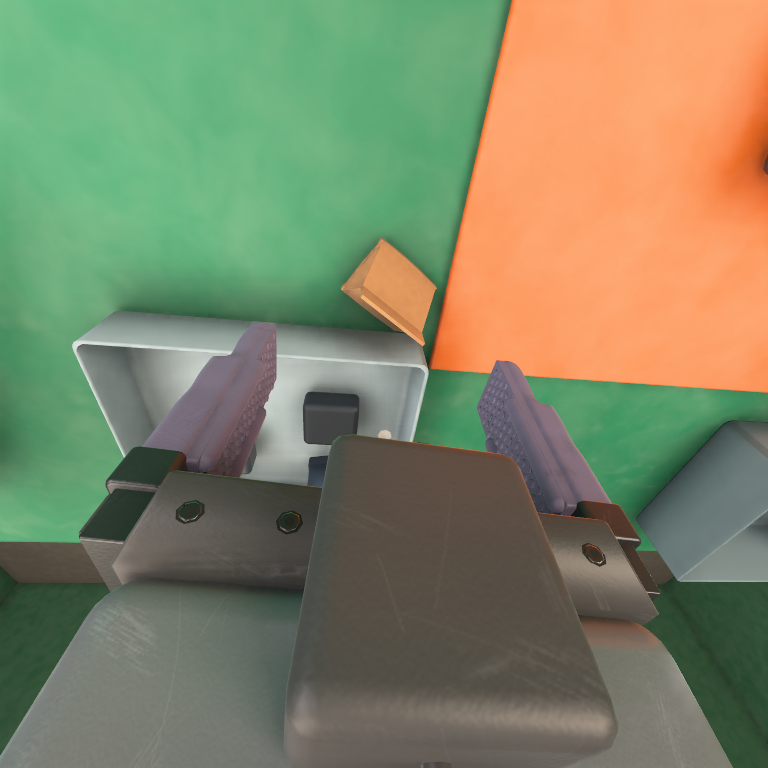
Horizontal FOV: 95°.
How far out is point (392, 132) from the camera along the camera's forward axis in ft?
0.63

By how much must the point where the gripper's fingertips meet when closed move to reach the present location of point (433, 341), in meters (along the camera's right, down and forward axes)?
(0.038, -0.026, 0.114)

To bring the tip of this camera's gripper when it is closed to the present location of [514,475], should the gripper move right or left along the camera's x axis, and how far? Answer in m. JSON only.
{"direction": "right", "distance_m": 0.020}

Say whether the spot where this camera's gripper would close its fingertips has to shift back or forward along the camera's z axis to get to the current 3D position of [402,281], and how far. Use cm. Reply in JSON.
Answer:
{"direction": "forward", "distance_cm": 6.3}

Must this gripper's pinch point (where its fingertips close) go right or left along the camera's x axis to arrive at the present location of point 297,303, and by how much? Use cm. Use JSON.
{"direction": "left", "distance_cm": 6.1}

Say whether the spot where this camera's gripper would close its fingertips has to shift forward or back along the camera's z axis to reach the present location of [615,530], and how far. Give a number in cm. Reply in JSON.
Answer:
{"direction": "back", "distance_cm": 7.1}

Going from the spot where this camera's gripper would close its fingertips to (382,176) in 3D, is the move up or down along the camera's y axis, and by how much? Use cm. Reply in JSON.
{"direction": "up", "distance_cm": 11.4}

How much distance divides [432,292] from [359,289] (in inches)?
2.21

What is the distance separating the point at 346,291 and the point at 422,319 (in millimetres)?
54

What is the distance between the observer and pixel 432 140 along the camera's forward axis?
19.5 cm

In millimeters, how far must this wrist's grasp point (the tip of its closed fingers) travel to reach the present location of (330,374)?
131

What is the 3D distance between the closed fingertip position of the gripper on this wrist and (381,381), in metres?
0.13

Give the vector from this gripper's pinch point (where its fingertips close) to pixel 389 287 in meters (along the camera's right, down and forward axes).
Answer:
(0.003, -0.052, 0.055)

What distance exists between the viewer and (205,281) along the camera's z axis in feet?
0.77

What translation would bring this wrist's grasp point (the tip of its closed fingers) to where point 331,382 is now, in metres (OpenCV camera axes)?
(-0.043, 0.006, 0.129)

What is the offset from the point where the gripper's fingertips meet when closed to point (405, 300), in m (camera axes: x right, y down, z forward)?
(0.013, -0.045, 0.061)

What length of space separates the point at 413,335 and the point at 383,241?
6.5cm

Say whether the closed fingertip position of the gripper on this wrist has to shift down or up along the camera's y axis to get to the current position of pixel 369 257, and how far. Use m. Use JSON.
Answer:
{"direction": "up", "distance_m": 0.074}

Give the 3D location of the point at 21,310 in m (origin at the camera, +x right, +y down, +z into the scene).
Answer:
(-0.249, -0.051, 0.242)

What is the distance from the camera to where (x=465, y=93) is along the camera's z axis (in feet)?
0.60
